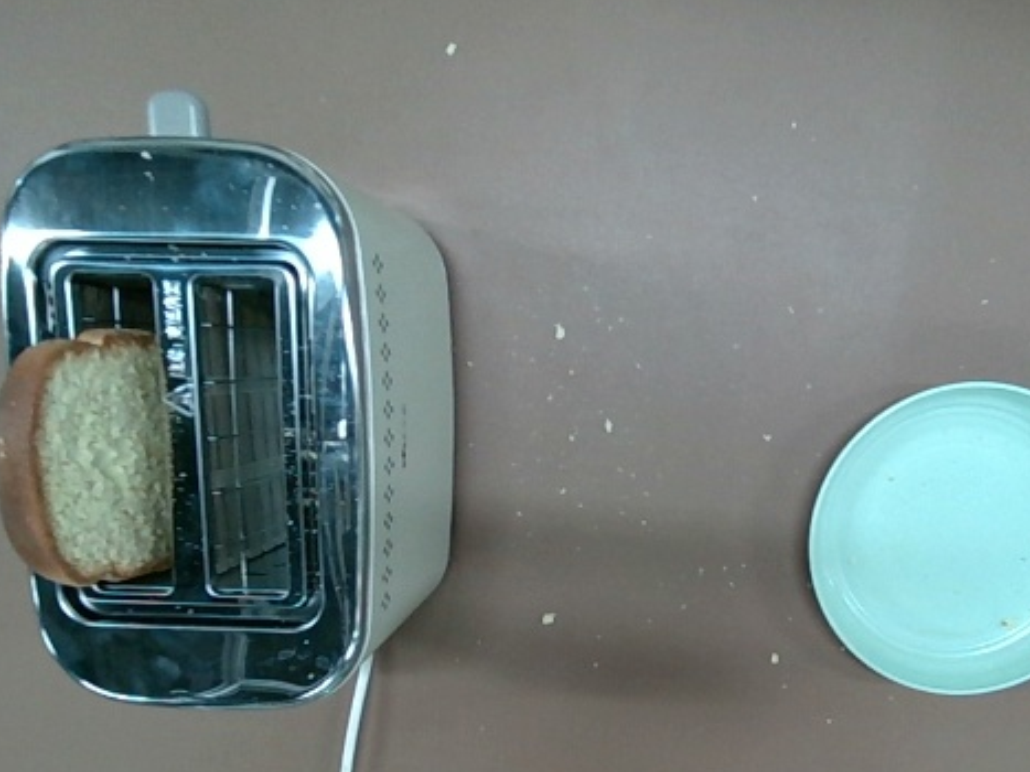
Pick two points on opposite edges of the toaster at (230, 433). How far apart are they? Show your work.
Actual size ≈ 24.0 cm
Edges: (219, 140), (242, 704)
Apparent size = sqrt((242 - 219)^2 + (704 - 140)^2) = 564 px
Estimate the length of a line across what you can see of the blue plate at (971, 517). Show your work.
Actual size ≈ 19.8 cm
Edges: (969, 384), (969, 693)
Apparent size = 693 - 384 = 309 px
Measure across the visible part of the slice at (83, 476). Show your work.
Actual size ≈ 10.1 cm
Edges: (83, 334), (83, 585)
Apparent size = 585 - 334 = 251 px
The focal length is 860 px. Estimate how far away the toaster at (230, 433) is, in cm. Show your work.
Distance from the camera = focal length * actual size / apparent size = 860 * 24.0 / 564 = 36.6 cm
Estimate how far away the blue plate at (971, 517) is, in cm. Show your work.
Distance from the camera = focal length * actual size / apparent size = 860 * 19.8 / 309 = 55.1 cm
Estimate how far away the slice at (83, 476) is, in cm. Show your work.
Distance from the camera = focal length * actual size / apparent size = 860 * 10.1 / 251 = 34.6 cm
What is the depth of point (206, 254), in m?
0.35
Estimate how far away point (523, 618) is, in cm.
56.0
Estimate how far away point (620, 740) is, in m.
0.57
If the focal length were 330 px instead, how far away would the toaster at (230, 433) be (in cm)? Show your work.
Distance from the camera = focal length * actual size / apparent size = 330 * 24.0 / 564 = 14.0 cm
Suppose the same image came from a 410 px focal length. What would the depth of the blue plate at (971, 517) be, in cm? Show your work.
Distance from the camera = focal length * actual size / apparent size = 410 * 19.8 / 309 = 26.3 cm
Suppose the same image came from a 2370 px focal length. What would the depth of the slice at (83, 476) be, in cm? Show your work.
Distance from the camera = focal length * actual size / apparent size = 2370 * 10.1 / 251 = 95.4 cm
